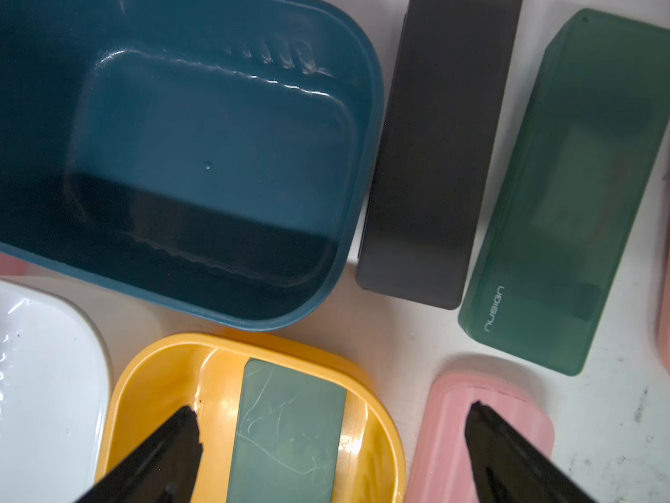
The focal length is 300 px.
[request] Compute the lateral displacement of the pink tray at pixel (440, 491) from the center of the fingertips. Report lengths in millimetres.
[reply] Right 71 mm
[request] need the TCP aimed at the pink tray at pixel (440, 491), camera frame up or down?
[reply] Down
[request] What's the offset between my fingertips and the green case at pixel (612, 73), per axis of my own frame (millimetres)?
[reply] Right 165 mm, then up 99 mm, then forward 139 mm
[request] how far is the hand from the blue tub at pixel (165, 132) at the finger tips
Report lengths in millimetres.
[reply] 227 mm
